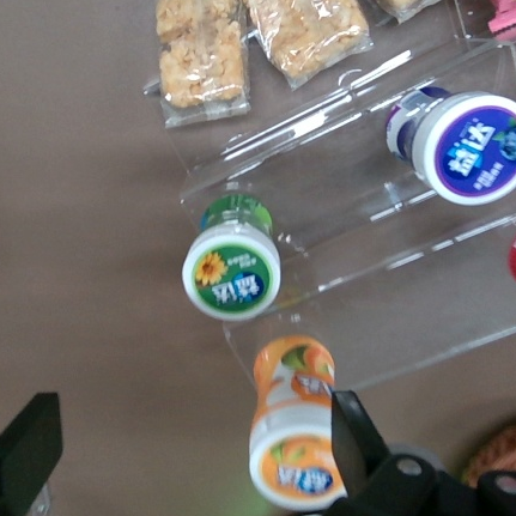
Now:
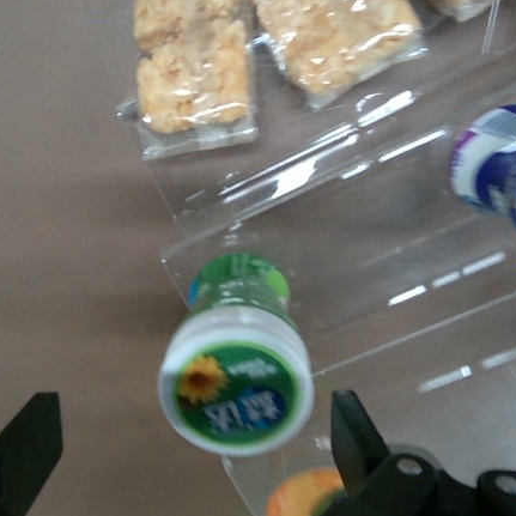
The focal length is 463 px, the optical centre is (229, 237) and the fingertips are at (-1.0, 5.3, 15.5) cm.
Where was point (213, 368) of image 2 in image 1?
[217, 260]
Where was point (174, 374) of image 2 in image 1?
[192, 264]
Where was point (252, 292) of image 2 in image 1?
[244, 216]
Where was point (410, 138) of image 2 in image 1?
[358, 110]
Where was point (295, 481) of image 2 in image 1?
[273, 343]
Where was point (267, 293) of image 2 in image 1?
[255, 219]
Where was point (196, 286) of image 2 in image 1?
[205, 218]
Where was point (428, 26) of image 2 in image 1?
[376, 25]
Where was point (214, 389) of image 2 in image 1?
[218, 274]
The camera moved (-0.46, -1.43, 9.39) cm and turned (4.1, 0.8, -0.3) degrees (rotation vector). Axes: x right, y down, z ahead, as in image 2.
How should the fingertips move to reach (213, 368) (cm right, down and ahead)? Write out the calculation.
Match in image 1: (217, 260)
Lens distortion: small
With the camera's turn undone = (217, 260) rotated by (-4.1, -0.8, 0.3) degrees = (210, 293)
Parallax in y = 293 - 368 = -75 px
Pixels from centre = 293 - 237 = 56 px
Depth = (focal length * move down - pixels from centre * move ahead) / parallax = (463 * (-1.43) - 56 * 9.39) / (-75) = (-662.09 - 525.84) / (-75) = -1187.93 / (-75) = 15.8 cm
Right of the camera = (x - centre x) * depth / focal length = (213 - 229) * 15.8 / 463 = -0.5 cm
Down from the camera = (y - centre y) * depth / focal length = (368 - 237) * 15.8 / 463 = 4.5 cm
From the fingertips = (right, down, depth) - fingertips = (-0.5, 4.5, 15.8) - (-1.0, 5.3, 15.5) = (0.5, -0.8, 0.3) cm
If I closed now, would that point be between the fingertips? maybe
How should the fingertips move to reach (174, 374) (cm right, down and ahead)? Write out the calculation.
Match in image 1: (192, 264)
Lens distortion: small
With the camera's turn undone = (192, 264) rotated by (-4.1, -0.8, 0.3) degrees = (185, 297)
Parallax in y = 297 - 374 = -77 px
Pixels from centre = 297 - 237 = 60 px
Depth = (focal length * move down - pixels from centre * move ahead) / parallax = (463 * (-1.43) - 60 * 9.39) / (-77) = (-662.09 - 563.4) / (-77) = -1225.49 / (-77) = 15.9 cm
Right of the camera = (x - centre x) * depth / focal length = (174 - 229) * 15.9 / 463 = -1.9 cm
Down from the camera = (y - centre y) * depth / focal length = (374 - 237) * 15.9 / 463 = 4.7 cm
From the fingertips = (right, down, depth) - fingertips = (-1.9, 4.7, 15.9) - (-1.0, 5.3, 15.5) = (-0.9, -0.6, 0.4) cm
If I closed now, would that point be between the fingertips? yes
